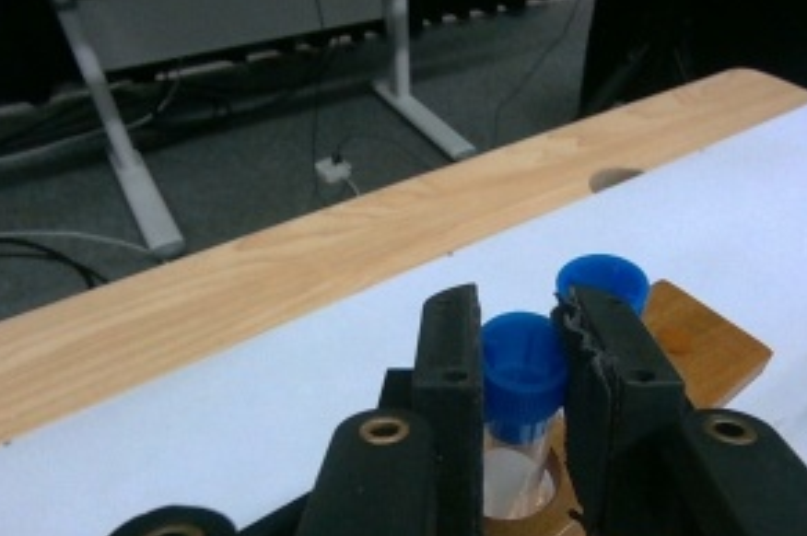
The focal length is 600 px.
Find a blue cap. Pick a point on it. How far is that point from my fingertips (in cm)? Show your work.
Where the fingertips would meet: pixel (515, 358), depth ≈ 11.4 cm
Blue cap: pixel (518, 338), depth ≈ 9.3 cm
Forward = object depth − fingertip depth = 9.3 − 11.4 = -2.1 cm
Right of the fingertips ≈ -0.1 cm
Down from the fingertips ≈ -0.4 cm
Straight-line distance = √(forward² + right² + down²) = √((-2.1)² + (-0.1)² + (-0.4)²) = 2.1 cm
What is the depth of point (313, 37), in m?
1.951
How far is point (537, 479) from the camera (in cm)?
10.4
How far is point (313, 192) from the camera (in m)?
1.431
